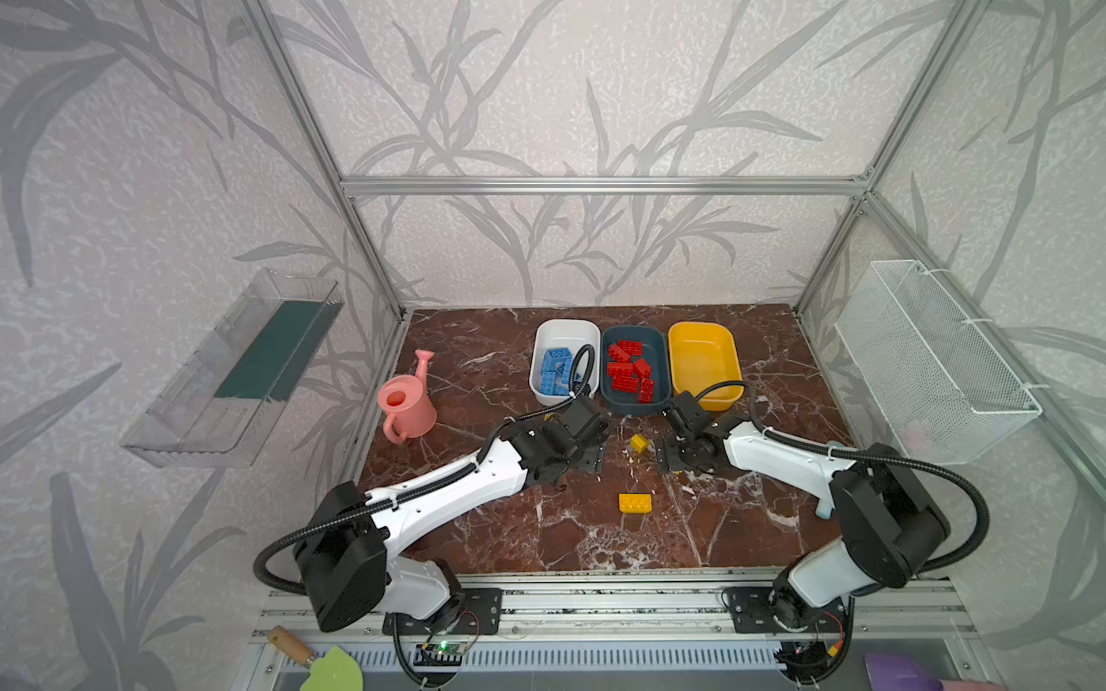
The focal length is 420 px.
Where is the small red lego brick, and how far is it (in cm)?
(641, 368), 106.1 cm
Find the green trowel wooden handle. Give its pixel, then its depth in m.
(294, 648), 0.702 m
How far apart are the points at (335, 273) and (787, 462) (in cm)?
99.7
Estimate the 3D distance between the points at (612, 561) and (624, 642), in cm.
12.9
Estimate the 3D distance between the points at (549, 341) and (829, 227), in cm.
77.0
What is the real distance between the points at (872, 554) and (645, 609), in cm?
44.1
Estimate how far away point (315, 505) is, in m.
0.903
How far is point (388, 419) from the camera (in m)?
0.888
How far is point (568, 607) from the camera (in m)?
0.764
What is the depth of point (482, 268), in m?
1.165
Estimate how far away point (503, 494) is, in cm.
53.5
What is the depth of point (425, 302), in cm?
125.8
